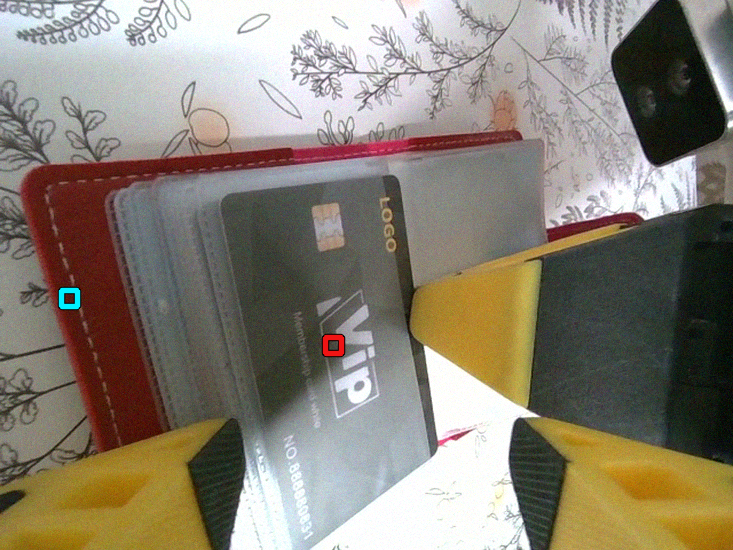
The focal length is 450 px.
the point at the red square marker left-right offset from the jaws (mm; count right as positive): -11
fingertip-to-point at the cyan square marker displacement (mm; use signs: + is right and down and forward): (-56, -33, 1)
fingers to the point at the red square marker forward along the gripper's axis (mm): 23
